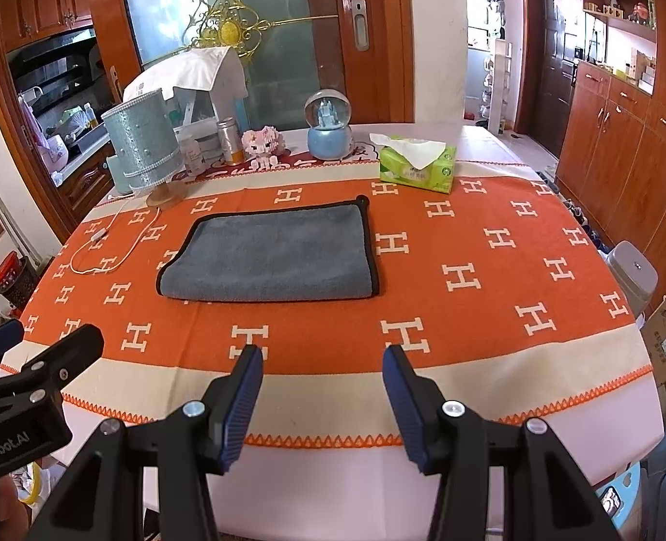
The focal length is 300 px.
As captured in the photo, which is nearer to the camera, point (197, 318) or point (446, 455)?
point (446, 455)

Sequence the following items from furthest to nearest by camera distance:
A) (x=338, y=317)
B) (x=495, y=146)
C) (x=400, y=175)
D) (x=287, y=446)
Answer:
(x=495, y=146), (x=400, y=175), (x=338, y=317), (x=287, y=446)

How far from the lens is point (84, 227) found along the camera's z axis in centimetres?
56.6

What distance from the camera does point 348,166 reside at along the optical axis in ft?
1.919

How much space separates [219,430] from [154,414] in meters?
0.277

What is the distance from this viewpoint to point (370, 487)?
0.208 m

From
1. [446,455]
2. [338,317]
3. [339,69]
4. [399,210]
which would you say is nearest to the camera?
[446,455]

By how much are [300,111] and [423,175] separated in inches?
20.75

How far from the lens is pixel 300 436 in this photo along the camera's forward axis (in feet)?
0.807

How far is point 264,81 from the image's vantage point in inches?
28.34

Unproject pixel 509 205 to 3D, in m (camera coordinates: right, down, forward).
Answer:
(0.321, -0.119, 0.460)

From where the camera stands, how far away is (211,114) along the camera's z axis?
620mm

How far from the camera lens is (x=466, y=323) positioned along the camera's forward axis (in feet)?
1.026

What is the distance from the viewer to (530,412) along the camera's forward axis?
22.8cm

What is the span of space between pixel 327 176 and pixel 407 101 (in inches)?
15.85

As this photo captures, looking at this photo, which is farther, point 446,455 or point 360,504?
point 360,504

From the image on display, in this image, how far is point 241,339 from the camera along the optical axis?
325 mm

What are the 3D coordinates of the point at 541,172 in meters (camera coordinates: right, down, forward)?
(1.669, -0.780, 1.838)

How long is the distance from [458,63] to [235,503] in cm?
99.9

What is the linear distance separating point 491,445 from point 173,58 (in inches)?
33.95

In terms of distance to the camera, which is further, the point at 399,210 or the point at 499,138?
the point at 499,138

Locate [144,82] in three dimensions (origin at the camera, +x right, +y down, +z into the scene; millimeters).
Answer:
(-479, -489, 530)

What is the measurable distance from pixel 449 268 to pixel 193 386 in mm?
346
